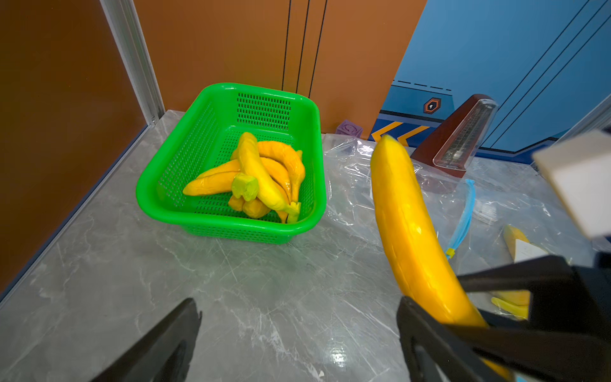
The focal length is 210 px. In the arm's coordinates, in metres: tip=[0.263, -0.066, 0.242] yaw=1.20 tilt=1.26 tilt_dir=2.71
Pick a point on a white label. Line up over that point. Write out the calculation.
White label: pixel (527, 251)
Going straight down, the gripper lands at: (265, 374)
Error right in the picture ~ 0.391 m
Error up in the picture ~ 0.139 m
Picture right, in the arm's axes = (cos(yaw), sin(yaw)) = (cos(1.20), sin(1.20)) = (0.362, 0.932)
Picture up, in the arm's axes = (-sin(yaw), cos(yaw)) = (-0.932, 0.362)
Move = error right * picture right + error up * picture up = 0.391 * (0.362, 0.932) + 0.139 * (-0.932, 0.362) = (0.012, 0.415) m
New position = tip + move = (0.263, -0.066) + (0.012, 0.415) = (0.275, 0.349) m
Length of the move = sqrt(0.012**2 + 0.415**2) = 0.415 m
Lined up to begin with (within 0.02 m)? 0.415 >= 0.02, so no
